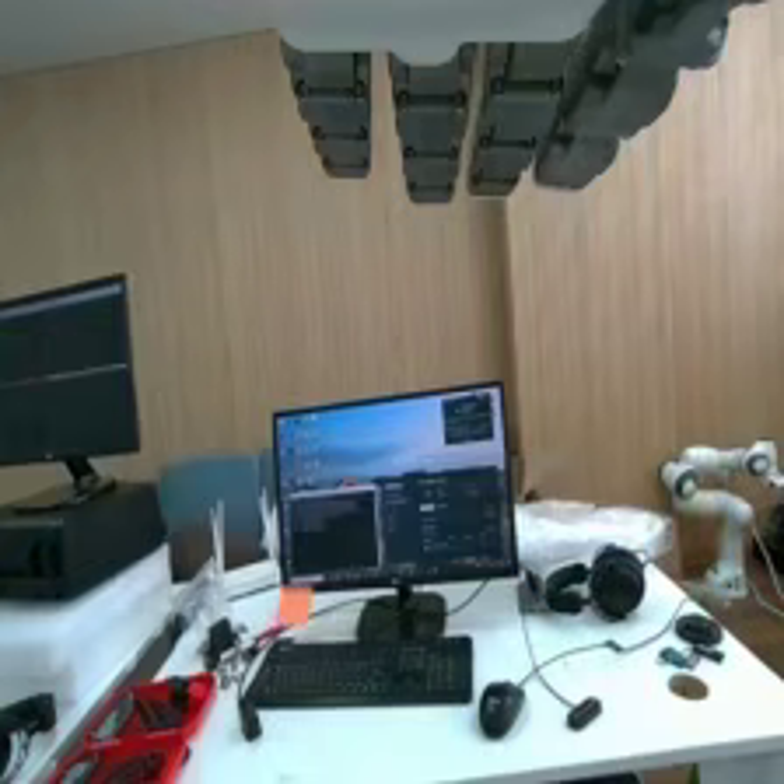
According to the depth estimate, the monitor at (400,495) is one hundred nine centimetres from the camera.
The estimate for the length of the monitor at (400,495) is fifty-two centimetres.
